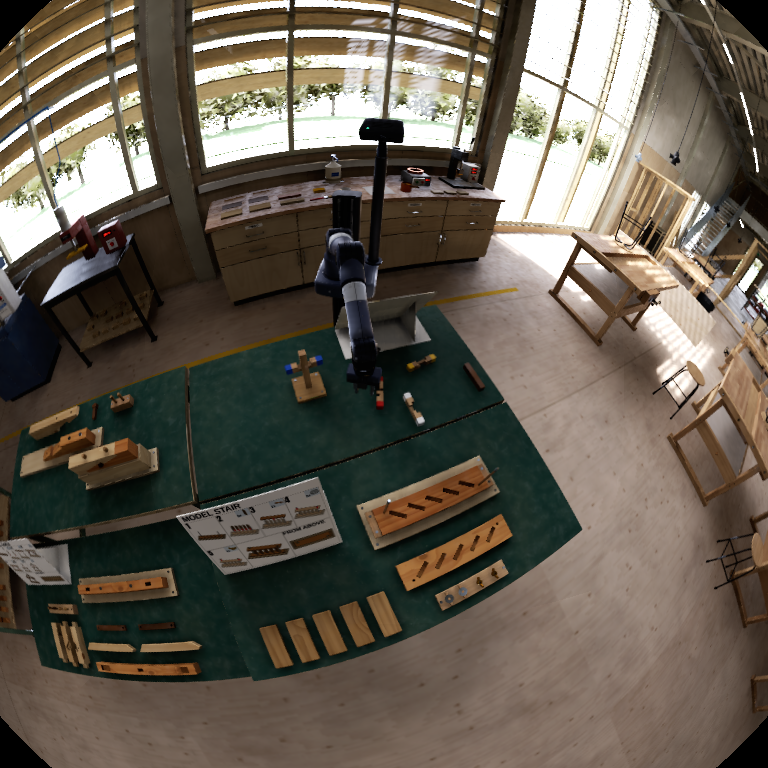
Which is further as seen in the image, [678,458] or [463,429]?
[678,458]

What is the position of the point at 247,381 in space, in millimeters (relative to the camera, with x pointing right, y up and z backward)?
(-582, 11, -1218)

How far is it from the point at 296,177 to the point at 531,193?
3.443 meters

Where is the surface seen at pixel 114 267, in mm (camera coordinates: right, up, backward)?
(-2090, 904, -1597)

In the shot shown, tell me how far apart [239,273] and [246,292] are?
0.218 meters

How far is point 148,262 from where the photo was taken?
2.396m

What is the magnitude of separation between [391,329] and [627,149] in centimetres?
624.4

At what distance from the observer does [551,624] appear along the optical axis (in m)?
1.272

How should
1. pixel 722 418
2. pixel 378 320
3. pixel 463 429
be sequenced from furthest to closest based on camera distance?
pixel 722 418
pixel 378 320
pixel 463 429

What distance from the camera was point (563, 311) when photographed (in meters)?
3.026

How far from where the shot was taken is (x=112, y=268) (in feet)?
5.222

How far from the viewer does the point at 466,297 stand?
115.58 inches

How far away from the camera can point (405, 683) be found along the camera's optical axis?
1.086 m

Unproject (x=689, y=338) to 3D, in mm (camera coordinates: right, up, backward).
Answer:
(5104, 760, -3248)

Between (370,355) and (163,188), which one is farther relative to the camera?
(163,188)

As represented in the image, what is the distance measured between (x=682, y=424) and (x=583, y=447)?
1.772 metres

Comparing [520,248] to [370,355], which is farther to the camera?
[520,248]

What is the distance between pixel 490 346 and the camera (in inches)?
100.62

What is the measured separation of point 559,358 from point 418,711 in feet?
9.753

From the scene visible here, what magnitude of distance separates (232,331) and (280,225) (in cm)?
99.5

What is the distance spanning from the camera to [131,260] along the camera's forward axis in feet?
7.423

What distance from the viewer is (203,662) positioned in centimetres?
61.2

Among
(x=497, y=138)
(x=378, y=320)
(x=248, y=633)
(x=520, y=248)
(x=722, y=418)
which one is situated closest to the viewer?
(x=248, y=633)
